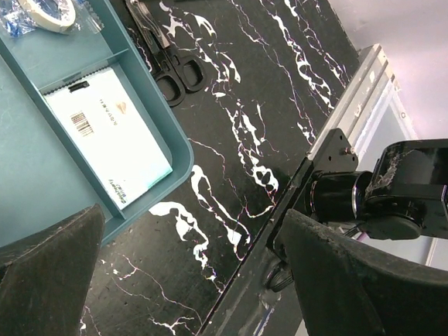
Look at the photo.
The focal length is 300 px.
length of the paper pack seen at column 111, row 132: 0.098m.
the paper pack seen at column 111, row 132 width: 0.057m.
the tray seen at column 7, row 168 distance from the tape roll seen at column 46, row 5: 0.112m.
